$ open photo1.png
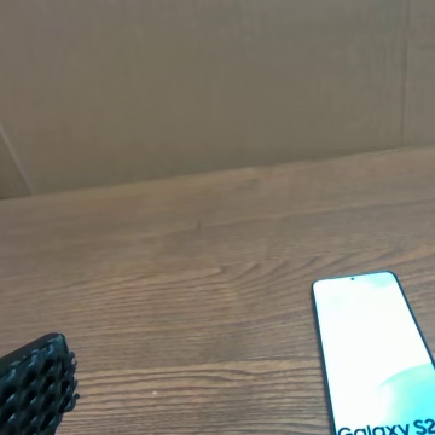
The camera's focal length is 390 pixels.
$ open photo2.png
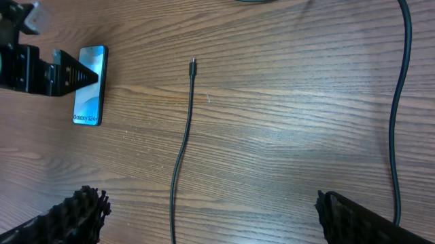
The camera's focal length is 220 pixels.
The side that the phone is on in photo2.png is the left.
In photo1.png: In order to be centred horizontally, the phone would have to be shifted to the left.
